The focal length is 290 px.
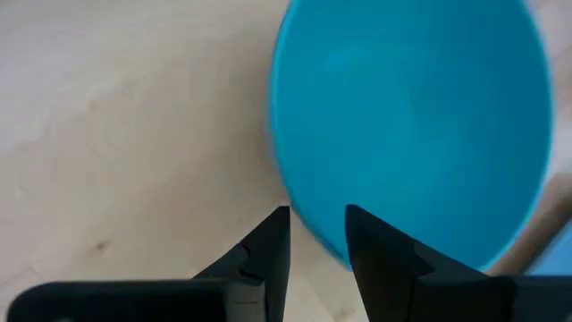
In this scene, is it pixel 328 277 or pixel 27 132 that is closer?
pixel 27 132

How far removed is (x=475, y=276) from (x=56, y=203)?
161 mm

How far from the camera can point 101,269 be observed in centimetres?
13.8

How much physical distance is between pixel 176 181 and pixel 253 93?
6.3 cm

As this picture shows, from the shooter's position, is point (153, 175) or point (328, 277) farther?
point (328, 277)

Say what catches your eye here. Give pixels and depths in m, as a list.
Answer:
- bowl (420, 116): 0.183 m

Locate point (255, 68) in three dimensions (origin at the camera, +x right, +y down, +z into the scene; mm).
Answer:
(-19, -54, 162)

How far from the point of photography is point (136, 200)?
0.467 feet

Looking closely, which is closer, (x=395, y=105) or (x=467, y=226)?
(x=467, y=226)

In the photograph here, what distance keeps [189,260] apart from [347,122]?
0.119 metres

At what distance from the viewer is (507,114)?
0.163 meters

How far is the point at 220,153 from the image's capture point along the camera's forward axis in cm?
15.7

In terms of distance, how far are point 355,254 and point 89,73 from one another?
0.140 meters

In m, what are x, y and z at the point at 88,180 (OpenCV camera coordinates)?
(-0.094, 0.007, 0.135)

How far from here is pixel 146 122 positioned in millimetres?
143

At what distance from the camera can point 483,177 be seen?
16.4 centimetres

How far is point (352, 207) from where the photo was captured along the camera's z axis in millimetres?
104

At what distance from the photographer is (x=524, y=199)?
0.486 ft
